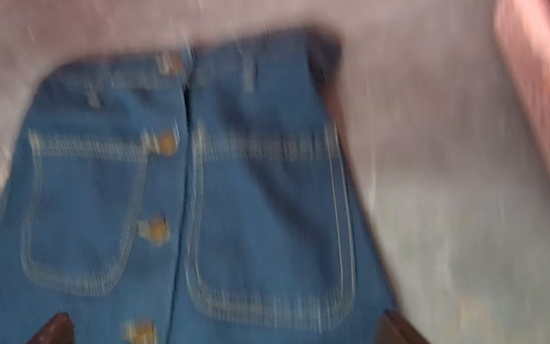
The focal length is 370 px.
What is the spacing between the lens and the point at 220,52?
0.365 m

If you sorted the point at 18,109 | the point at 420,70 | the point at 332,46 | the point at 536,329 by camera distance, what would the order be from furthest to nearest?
the point at 18,109 > the point at 332,46 > the point at 420,70 > the point at 536,329

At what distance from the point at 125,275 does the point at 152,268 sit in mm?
26

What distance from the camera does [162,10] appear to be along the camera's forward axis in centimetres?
40.8

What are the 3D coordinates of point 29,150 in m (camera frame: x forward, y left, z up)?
(0.360, 0.258, 0.020)

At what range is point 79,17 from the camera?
43.8cm

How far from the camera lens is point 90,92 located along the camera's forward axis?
362mm

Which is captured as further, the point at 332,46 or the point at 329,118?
the point at 332,46

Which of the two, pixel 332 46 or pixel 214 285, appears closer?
pixel 214 285

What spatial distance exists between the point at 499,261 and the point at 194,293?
208 mm

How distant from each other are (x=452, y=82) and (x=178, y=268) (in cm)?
25.5

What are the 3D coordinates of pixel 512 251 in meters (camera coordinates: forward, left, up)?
(0.269, -0.145, -0.044)

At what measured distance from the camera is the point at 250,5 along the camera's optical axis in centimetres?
37.9

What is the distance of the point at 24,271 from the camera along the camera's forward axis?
34.0cm

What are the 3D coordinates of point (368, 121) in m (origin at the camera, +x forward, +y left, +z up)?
(0.315, -0.073, 0.040)

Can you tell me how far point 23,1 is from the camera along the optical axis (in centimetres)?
48.1

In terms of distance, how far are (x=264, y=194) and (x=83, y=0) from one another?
367mm

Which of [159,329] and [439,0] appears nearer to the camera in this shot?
[159,329]

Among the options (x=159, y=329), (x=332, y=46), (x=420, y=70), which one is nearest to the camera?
(x=159, y=329)

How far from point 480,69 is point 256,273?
0.730 ft

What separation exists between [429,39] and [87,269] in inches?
13.65

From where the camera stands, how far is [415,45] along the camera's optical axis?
32.4 centimetres

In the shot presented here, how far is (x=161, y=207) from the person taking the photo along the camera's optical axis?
0.323m
